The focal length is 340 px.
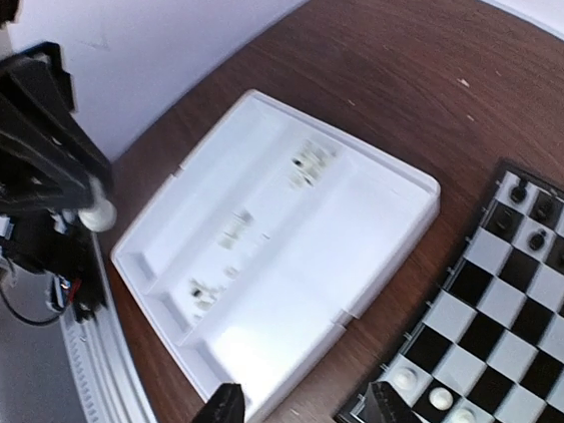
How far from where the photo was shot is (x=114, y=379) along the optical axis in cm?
36.6

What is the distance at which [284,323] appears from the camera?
12.27 inches

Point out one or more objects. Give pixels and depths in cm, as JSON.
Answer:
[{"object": "tray", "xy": [305, 281], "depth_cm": 32.2}]

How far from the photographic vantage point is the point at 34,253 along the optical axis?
37.1cm

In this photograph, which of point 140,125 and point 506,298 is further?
point 140,125

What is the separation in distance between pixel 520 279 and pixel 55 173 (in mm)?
313

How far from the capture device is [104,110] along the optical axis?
531 mm

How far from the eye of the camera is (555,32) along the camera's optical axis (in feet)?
1.040

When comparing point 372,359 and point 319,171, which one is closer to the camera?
point 372,359

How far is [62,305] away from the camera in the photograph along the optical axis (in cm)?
46.8

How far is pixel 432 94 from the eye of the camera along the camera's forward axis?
1.165ft

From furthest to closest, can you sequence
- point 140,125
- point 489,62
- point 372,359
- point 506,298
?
point 140,125, point 489,62, point 372,359, point 506,298

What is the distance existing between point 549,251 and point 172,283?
388 millimetres

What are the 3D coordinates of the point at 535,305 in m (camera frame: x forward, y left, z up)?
(0.212, -0.202, -0.075)

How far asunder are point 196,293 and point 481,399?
298mm

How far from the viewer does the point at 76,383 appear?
1.275 feet

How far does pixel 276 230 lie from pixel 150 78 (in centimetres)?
40.5

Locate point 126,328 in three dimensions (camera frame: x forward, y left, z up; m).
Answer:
(0.395, 0.204, -0.150)
